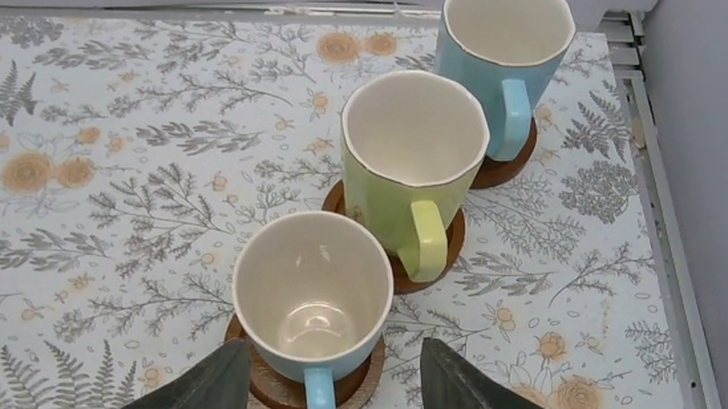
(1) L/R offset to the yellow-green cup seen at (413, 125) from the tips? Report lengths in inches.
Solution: Right by 1.8 in.
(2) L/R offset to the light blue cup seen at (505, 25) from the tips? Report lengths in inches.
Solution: Right by 4.4 in.
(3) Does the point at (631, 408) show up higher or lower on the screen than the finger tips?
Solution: Lower.
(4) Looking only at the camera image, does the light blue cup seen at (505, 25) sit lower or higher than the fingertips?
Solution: Higher.
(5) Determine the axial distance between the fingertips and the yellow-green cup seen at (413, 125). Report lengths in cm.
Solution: 20.0 cm.
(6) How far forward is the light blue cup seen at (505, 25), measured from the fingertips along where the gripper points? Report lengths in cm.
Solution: 27.5 cm.
